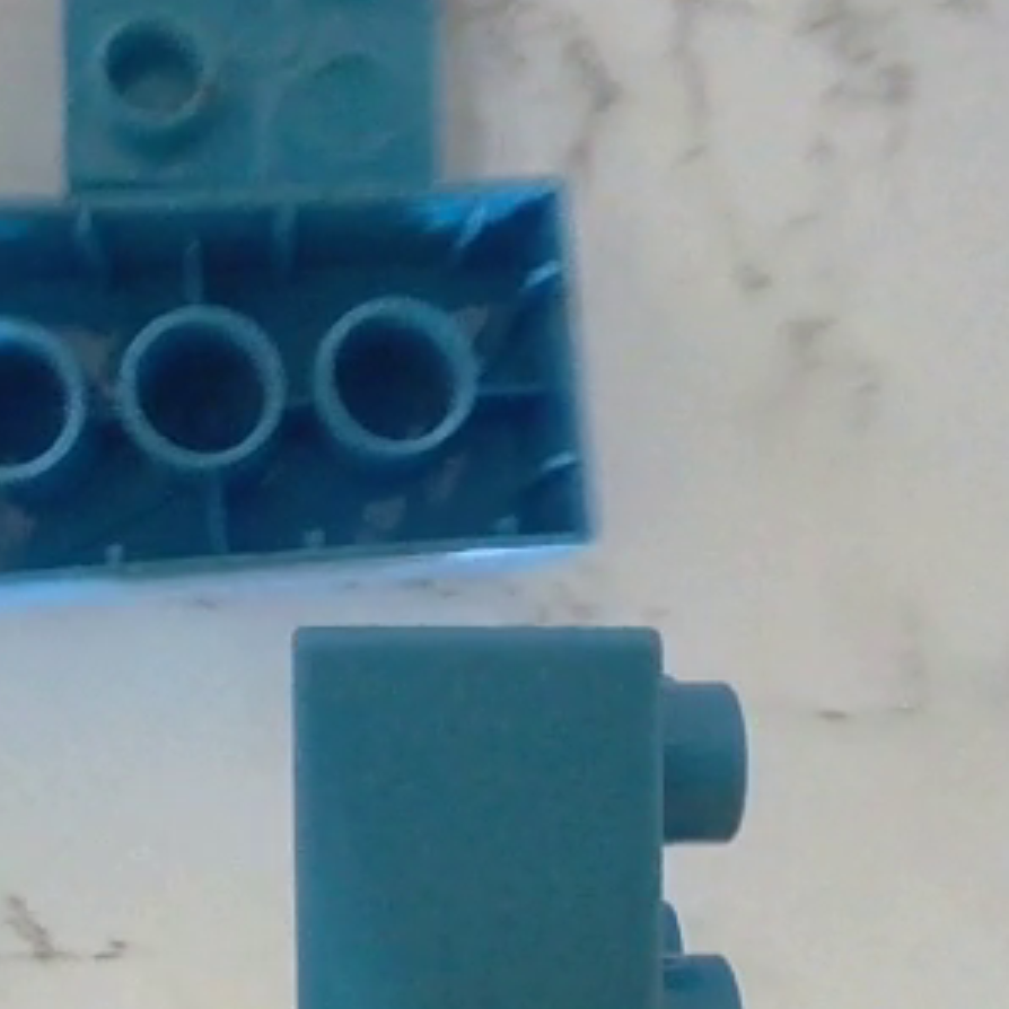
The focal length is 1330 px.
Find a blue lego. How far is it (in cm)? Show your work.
Pixel: (120, 384)
Edges: (167, 200), (195, 572)
Span in the image = √((195 − 167)² + (572 − 200)²) = 373 px
Real span ≈ 3.0 cm
Depth = focal length × real span / span in the image = 1330 × 3.0 / 373 = 10.7 cm
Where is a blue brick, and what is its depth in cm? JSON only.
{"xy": [482, 766], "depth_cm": 7.2}
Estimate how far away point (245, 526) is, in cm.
11.3
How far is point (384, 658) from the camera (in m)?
0.07
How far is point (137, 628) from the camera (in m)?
0.13
